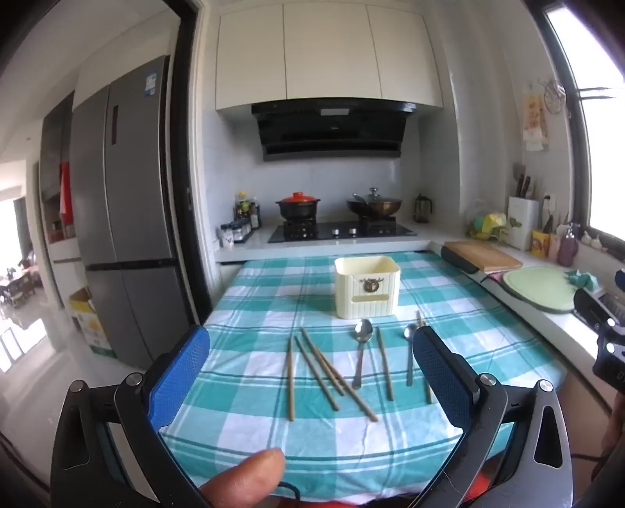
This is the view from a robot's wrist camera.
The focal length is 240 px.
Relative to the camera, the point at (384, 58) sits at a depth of 933 mm.
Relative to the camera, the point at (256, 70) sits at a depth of 955 mm.
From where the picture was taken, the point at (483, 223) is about 942 mm away.
